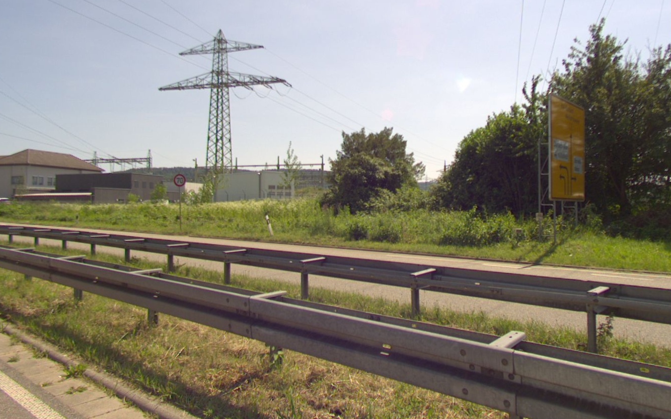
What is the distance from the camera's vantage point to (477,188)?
2596cm

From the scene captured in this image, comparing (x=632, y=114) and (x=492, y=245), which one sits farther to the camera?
(x=632, y=114)

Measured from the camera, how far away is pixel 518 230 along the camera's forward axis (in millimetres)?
19072

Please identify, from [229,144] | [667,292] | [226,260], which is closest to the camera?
[226,260]

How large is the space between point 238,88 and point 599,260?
58631 mm

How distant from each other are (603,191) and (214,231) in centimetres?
1999

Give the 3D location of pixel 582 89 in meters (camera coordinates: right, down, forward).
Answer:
(11.37, -5.38, 22.50)

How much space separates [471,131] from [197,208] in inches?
883

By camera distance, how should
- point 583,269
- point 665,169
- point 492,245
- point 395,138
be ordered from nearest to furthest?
point 583,269, point 492,245, point 665,169, point 395,138

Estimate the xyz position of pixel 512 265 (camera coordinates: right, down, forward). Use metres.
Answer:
(5.18, 1.60, 14.56)

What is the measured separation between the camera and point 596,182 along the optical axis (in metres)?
23.5

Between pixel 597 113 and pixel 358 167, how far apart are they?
594 inches

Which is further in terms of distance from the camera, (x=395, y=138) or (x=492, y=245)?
(x=395, y=138)

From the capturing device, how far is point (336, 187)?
102 ft

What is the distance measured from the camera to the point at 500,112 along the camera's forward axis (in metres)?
24.7

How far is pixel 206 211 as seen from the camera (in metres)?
36.8

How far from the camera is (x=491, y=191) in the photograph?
27.3m

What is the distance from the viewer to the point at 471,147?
27.5 meters

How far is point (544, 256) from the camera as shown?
49.8ft

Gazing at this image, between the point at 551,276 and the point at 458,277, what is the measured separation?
2.53 m

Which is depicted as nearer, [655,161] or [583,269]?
[583,269]

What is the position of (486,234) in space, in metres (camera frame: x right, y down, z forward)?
(5.25, 0.82, 17.30)

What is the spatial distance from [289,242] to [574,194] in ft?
38.3
